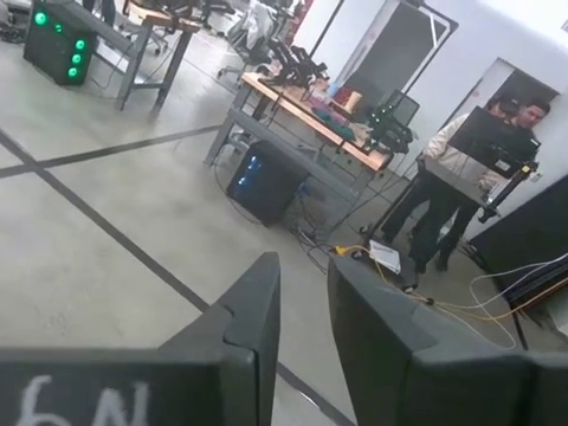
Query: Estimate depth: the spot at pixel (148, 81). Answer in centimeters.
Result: Depth: 337.2 centimeters.
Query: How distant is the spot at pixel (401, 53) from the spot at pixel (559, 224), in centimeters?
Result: About 229.9 centimeters.
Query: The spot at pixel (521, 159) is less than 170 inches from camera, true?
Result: Yes
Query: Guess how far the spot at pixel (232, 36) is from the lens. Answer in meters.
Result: About 5.105 meters.
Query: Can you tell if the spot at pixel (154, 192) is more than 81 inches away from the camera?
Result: Yes
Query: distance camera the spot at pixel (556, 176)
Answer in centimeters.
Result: Depth: 419.8 centimeters.
